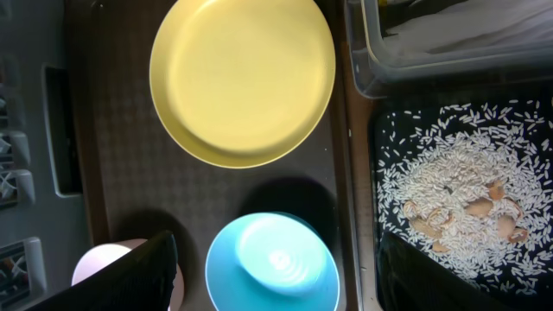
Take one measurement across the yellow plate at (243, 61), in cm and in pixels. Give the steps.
True span ≈ 18.4 cm
Opposite edges: (150, 84), (333, 84)
Apparent span = 333 − 150 = 183 px
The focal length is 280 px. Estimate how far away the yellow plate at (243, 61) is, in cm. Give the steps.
Depth = focal length × true span / apparent span = 280 × 18.4 / 183 = 28.2 cm
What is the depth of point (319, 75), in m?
0.26
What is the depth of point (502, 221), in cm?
23.4
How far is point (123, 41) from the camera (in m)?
0.31
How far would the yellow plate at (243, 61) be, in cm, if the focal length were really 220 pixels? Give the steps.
Depth = focal length × true span / apparent span = 220 × 18.4 / 183 = 22.1 cm
